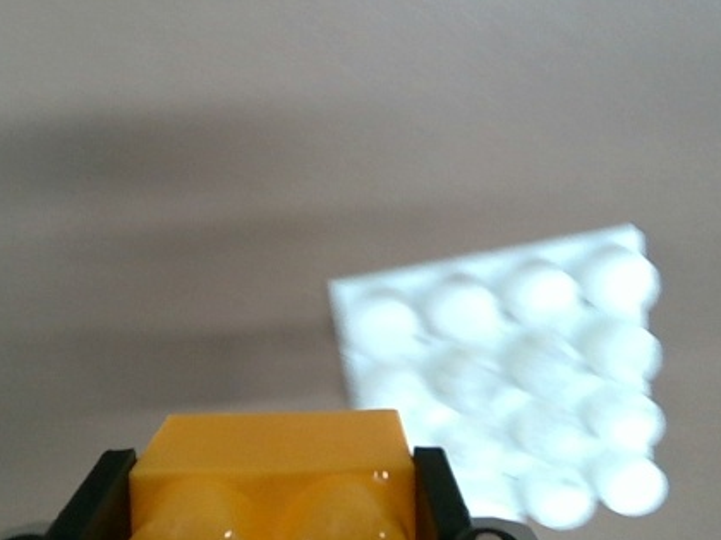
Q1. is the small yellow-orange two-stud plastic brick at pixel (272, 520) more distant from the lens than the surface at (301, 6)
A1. no

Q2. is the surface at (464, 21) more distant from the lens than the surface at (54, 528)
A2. yes

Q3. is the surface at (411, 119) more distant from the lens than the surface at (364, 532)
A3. yes

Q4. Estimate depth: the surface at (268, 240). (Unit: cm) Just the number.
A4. 26.5

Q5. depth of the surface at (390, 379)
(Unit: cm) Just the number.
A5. 27.3

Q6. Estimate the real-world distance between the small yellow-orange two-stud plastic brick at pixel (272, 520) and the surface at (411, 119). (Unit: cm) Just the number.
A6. 16.5

